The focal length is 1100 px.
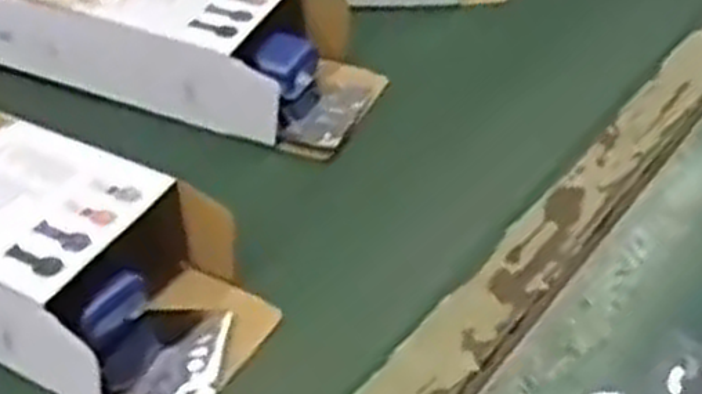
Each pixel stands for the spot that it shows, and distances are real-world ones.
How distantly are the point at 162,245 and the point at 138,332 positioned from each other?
45 millimetres

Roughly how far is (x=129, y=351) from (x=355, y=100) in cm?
22.1

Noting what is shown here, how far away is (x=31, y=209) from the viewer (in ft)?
1.678

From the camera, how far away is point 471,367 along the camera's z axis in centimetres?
49.7

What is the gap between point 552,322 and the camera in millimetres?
520

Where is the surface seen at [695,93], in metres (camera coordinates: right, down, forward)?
(0.203, -0.061, 0.657)

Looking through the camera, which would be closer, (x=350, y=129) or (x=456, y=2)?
(x=350, y=129)

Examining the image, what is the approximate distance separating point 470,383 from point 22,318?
201mm

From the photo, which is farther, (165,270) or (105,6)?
(105,6)

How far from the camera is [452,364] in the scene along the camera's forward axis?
497mm

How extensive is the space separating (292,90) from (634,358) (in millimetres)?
259

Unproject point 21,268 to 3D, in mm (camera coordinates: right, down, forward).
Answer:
(-145, 32, 478)

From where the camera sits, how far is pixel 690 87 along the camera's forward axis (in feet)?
2.168

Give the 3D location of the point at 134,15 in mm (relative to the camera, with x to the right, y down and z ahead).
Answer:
(-127, -106, 642)

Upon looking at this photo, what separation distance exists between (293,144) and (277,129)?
1.3 cm

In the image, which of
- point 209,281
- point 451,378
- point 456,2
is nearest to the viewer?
point 451,378

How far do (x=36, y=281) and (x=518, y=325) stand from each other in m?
0.222

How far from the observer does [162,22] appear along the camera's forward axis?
63.7 cm

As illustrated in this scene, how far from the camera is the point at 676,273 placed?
544mm

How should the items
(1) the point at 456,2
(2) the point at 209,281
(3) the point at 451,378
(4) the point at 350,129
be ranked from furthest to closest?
(1) the point at 456,2
(4) the point at 350,129
(2) the point at 209,281
(3) the point at 451,378

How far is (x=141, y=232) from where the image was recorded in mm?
532

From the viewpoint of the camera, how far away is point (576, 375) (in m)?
0.498

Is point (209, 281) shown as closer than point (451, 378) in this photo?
No
